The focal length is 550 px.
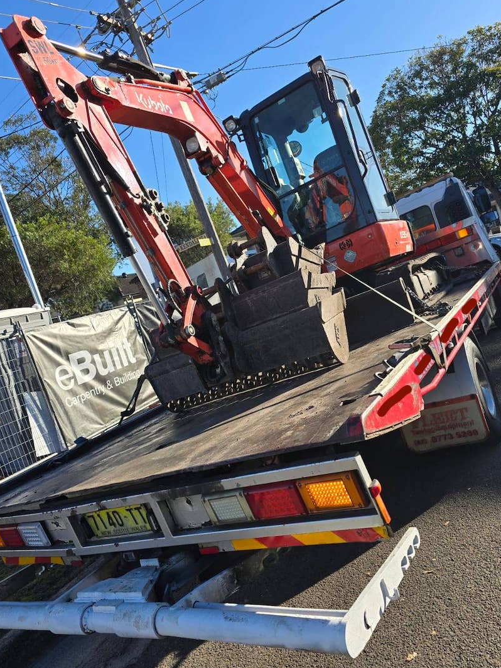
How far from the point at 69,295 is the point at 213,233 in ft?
40.0

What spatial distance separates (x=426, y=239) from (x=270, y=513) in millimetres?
6493

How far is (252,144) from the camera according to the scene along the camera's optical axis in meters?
6.68

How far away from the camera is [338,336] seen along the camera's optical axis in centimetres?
428

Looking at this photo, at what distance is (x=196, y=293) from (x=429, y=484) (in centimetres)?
236

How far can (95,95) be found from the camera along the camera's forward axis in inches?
161

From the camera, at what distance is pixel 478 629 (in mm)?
2484

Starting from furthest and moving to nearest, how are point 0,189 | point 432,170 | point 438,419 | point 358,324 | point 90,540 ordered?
point 432,170 > point 0,189 > point 358,324 > point 438,419 > point 90,540

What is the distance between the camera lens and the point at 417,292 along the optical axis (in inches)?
206

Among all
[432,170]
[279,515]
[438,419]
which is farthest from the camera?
[432,170]

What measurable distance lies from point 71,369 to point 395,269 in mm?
5740

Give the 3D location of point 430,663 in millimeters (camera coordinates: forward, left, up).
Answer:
(2379, -797, -1457)

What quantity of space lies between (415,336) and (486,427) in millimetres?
1023

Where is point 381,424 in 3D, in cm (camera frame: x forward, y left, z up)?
(241, -58, -40)

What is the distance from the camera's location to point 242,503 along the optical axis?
102 inches

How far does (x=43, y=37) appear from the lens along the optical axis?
396cm

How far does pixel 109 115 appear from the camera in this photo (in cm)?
434

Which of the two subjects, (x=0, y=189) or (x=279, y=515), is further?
(x=0, y=189)

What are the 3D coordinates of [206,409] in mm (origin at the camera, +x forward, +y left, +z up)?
(4640, 379, -648)

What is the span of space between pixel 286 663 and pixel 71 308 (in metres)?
24.5

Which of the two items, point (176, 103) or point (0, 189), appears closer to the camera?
point (176, 103)

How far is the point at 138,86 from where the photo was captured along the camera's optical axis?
14.8 feet
